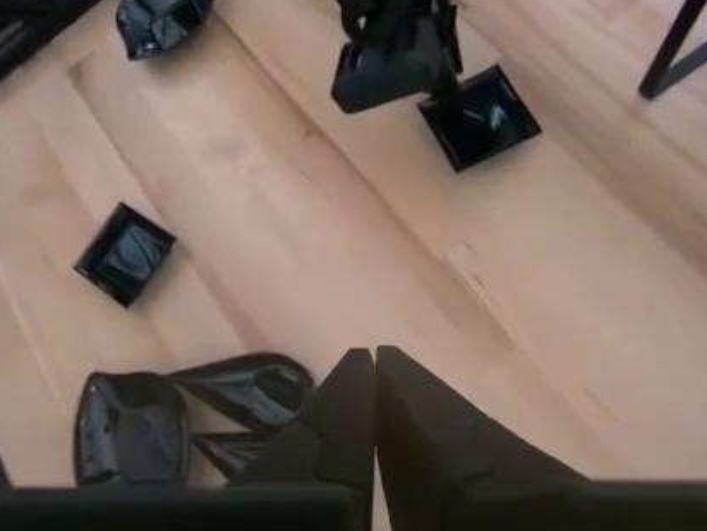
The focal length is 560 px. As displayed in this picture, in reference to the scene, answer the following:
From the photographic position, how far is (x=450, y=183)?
38.8 centimetres

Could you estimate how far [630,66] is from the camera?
0.39m

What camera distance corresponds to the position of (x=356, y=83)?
28.6 centimetres

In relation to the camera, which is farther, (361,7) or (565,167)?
(565,167)

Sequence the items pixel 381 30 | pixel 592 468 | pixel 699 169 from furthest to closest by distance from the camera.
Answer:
pixel 699 169 → pixel 592 468 → pixel 381 30

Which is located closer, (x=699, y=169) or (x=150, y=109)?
(x=699, y=169)

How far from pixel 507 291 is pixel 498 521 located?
319 mm

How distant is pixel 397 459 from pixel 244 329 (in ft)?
1.02

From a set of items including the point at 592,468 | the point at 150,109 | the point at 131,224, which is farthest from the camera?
the point at 150,109

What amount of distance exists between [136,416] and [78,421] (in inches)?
1.71

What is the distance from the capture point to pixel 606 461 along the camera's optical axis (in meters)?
0.32

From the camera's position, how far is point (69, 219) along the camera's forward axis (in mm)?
440

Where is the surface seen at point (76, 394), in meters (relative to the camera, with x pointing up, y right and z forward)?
(-0.093, -0.201, 0.390)

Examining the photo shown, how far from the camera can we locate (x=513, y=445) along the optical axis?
68 millimetres

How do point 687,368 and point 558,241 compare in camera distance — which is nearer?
point 687,368

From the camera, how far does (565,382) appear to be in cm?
33.5

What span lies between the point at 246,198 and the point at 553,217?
0.22m

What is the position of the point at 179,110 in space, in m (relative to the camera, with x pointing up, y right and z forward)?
(0.127, -0.144, 0.453)

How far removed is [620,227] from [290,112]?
0.811 feet

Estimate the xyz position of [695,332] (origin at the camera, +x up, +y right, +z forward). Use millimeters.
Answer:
(-39, 198, 331)

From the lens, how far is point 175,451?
339 mm

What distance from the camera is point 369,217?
392 mm

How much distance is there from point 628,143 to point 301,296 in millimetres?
239
